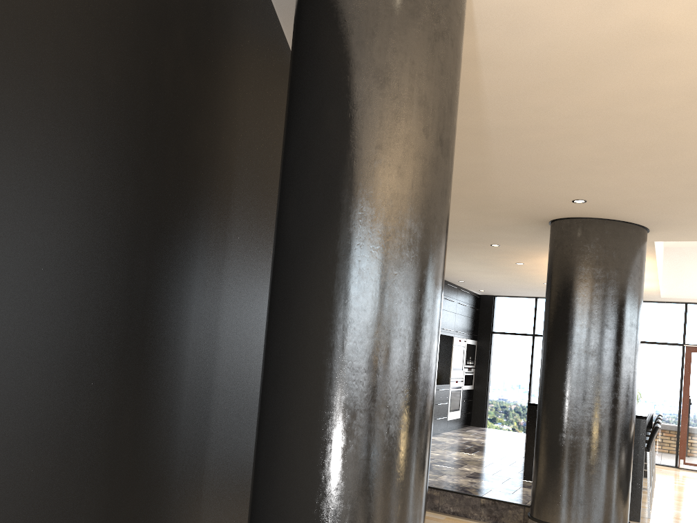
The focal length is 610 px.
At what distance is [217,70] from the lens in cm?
178

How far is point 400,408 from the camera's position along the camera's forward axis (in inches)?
66.3

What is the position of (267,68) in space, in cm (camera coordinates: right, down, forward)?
(-30, -70, 232)

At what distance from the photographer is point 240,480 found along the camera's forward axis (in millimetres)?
2263

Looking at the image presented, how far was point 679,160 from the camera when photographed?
357 cm

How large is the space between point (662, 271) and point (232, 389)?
9.49 m

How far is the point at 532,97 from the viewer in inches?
115

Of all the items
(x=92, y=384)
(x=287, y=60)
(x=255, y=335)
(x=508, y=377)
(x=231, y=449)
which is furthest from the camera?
(x=508, y=377)

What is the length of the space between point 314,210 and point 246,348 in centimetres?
73

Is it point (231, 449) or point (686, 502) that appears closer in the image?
point (231, 449)

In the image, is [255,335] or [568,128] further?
[568,128]

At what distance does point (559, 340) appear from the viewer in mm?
4987

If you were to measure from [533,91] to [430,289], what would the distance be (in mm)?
1497

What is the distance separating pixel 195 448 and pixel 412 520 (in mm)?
667

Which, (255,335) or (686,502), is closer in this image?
(255,335)

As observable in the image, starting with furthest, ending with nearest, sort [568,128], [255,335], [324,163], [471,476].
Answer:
[471,476] → [568,128] → [255,335] → [324,163]

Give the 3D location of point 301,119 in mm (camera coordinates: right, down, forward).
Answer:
(-138, -414, 1845)

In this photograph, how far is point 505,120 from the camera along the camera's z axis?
10.6 ft

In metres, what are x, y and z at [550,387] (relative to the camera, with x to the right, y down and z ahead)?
(1.67, 1.04, 4.97)

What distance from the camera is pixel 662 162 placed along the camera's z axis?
3631 millimetres

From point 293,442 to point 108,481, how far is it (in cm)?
55

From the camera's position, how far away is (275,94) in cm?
246

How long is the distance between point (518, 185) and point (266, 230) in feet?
8.06
